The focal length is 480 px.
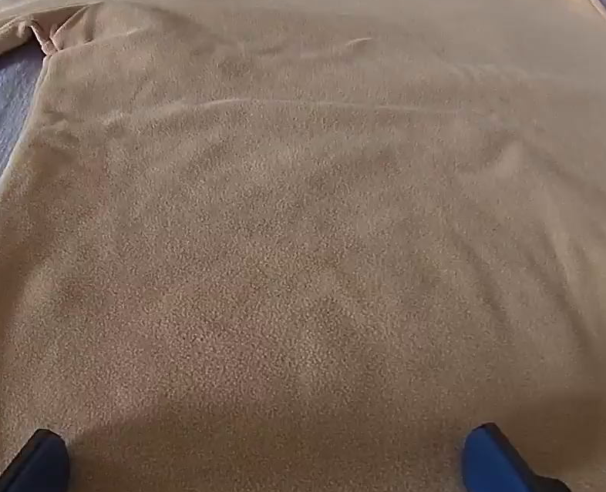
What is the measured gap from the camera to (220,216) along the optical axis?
15.2 centimetres

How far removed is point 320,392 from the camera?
0.389 feet

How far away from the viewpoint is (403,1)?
27.5cm

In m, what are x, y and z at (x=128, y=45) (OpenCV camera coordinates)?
(-0.082, -0.100, 0.208)

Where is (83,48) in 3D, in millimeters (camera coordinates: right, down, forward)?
(-107, -103, 208)

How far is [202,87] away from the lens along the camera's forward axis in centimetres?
19.4

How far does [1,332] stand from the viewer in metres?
0.118

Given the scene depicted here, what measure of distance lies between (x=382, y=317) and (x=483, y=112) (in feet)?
0.399

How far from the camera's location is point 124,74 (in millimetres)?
198

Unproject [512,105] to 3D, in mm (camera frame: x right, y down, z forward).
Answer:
(101, -70, 209)

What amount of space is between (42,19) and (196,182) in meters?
0.154

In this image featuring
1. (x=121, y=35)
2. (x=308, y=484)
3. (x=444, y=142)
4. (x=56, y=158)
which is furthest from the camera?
(x=121, y=35)

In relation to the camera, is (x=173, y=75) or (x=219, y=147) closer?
(x=219, y=147)

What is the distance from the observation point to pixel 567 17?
1.001 ft

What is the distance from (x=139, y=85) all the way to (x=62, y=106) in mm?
36

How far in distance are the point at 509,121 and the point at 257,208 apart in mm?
126

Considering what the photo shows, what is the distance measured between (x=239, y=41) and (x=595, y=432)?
22.0 cm

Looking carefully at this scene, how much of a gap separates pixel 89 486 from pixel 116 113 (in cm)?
14.6

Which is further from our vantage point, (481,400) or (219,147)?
(219,147)

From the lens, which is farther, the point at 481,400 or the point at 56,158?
the point at 56,158

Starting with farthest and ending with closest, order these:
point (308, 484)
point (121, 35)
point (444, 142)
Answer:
point (121, 35) → point (444, 142) → point (308, 484)

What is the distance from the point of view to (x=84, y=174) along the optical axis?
0.524 ft

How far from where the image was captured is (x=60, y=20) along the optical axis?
216mm
